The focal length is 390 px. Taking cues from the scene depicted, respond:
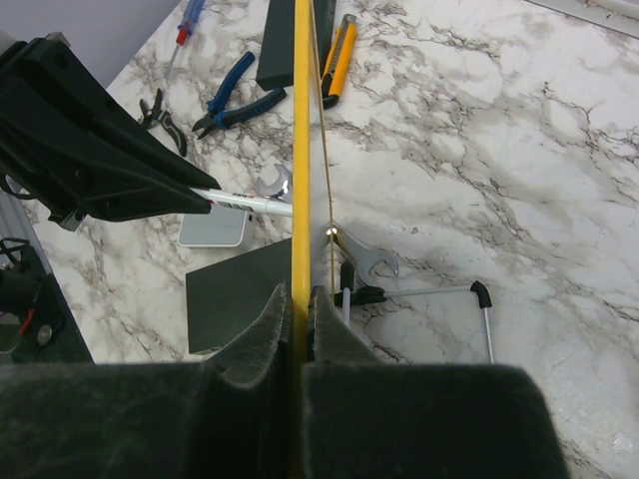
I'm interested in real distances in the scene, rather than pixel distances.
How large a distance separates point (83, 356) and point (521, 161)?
0.61 meters

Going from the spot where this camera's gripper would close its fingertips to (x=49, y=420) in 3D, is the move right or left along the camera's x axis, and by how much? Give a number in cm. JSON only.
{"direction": "left", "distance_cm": 1.6}

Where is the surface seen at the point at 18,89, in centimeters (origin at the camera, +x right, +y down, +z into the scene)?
(-15.5, -7.8, 19.7)

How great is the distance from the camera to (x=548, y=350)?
0.34 meters

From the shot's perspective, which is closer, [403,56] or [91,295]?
[403,56]

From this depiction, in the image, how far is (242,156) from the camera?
0.54 metres

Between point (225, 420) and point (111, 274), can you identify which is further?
point (111, 274)

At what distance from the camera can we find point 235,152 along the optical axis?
0.55 metres

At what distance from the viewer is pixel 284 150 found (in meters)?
0.52

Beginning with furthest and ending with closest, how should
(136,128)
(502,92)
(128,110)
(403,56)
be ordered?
(128,110)
(403,56)
(502,92)
(136,128)

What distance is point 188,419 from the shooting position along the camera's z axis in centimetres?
3.3

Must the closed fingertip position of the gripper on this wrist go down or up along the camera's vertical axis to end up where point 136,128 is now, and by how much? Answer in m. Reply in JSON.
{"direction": "up", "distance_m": 0.090}

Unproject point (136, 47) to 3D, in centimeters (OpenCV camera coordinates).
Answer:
(-36.5, -38.2, 75.8)

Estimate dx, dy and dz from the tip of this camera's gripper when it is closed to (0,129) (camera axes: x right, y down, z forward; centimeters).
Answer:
(-16.2, -7.9, 5.2)

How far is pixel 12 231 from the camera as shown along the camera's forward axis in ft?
2.33

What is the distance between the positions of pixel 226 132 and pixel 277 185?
0.465ft

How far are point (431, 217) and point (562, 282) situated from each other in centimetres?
13.5

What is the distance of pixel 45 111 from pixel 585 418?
43.1cm

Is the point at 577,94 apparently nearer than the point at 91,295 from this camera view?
Yes

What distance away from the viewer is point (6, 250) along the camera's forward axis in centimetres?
66.0

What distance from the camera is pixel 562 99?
395mm

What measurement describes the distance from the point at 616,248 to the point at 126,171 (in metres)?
0.39

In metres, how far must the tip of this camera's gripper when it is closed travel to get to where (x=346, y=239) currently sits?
0.29

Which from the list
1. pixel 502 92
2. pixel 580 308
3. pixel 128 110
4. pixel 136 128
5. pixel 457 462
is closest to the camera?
pixel 457 462

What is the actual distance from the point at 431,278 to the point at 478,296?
0.05 metres

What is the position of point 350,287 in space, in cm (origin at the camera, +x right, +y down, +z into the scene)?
(2.9, 4.8, 41.0)

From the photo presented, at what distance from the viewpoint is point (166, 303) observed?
0.52 meters
